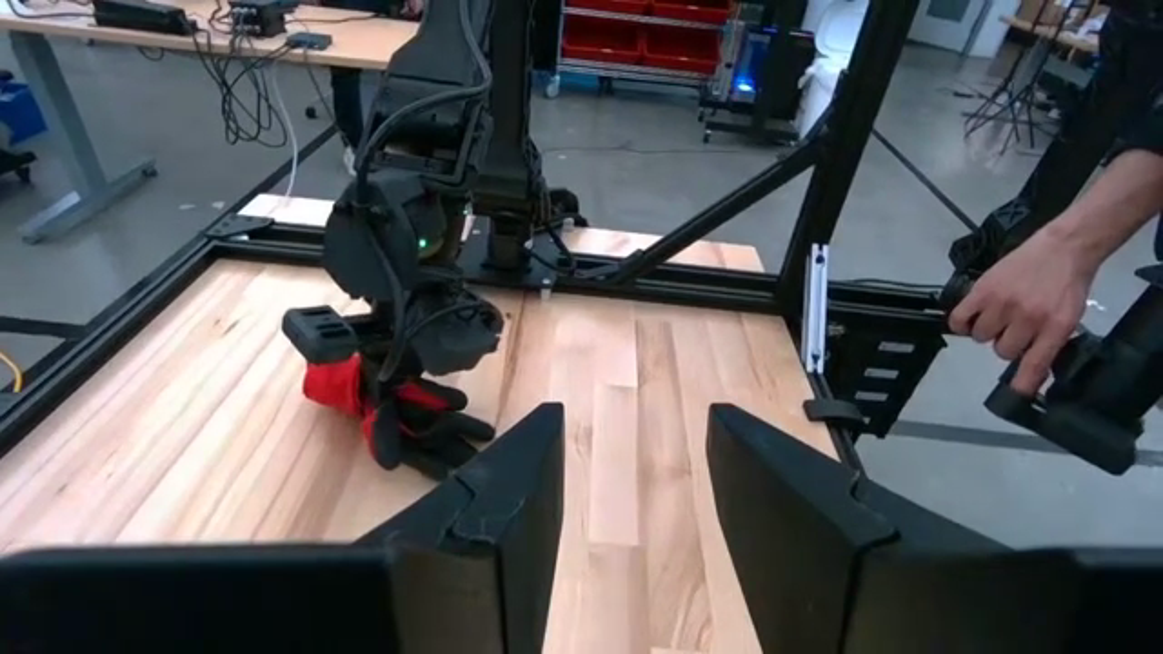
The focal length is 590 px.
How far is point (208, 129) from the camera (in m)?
3.237
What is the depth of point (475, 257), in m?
0.754
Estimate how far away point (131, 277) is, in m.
2.124
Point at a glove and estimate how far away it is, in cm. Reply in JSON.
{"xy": [418, 429], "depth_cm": 49.4}
